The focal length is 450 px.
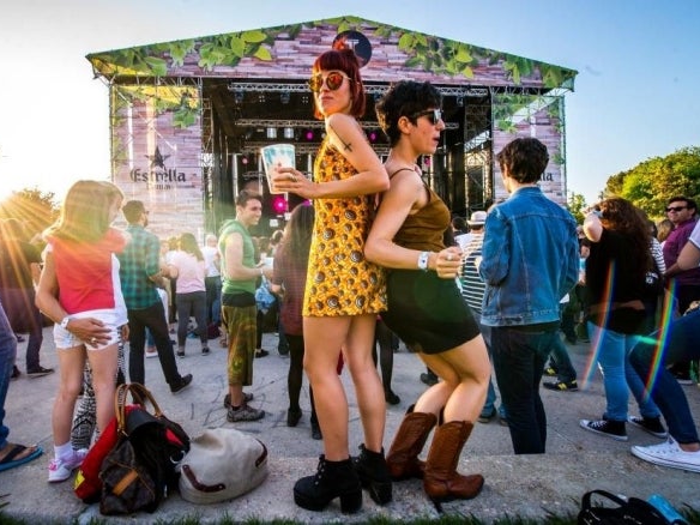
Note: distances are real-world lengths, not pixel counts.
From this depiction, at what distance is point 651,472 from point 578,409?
1.91 m

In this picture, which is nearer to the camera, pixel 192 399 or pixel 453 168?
pixel 192 399

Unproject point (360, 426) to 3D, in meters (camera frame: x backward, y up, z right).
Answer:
(-3.74, -1.36, 0.08)

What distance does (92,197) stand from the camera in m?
2.46

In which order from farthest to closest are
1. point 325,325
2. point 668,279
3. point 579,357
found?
point 579,357 > point 668,279 > point 325,325

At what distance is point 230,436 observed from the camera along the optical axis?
225 centimetres

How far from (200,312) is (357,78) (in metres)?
5.62

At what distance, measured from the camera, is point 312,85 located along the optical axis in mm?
2082

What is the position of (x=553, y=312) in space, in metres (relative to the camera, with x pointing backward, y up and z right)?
(-2.68, -0.29, 1.16)

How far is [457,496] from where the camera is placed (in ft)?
7.13

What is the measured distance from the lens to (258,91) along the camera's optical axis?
50.7ft

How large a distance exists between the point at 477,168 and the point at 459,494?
17138mm

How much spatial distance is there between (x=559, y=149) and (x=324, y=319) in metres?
15.9

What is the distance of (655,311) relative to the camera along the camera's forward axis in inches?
152

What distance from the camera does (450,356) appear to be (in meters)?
2.06

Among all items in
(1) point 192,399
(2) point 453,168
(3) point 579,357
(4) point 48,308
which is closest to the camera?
(4) point 48,308

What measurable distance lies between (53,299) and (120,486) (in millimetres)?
1090

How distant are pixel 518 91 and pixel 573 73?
1.80 metres

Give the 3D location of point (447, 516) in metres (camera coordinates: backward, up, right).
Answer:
(-2.06, -1.14, 0.44)

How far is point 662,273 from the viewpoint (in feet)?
13.2

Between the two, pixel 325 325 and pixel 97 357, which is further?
pixel 97 357

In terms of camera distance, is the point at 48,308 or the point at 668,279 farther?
the point at 668,279

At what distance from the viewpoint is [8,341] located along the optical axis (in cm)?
260
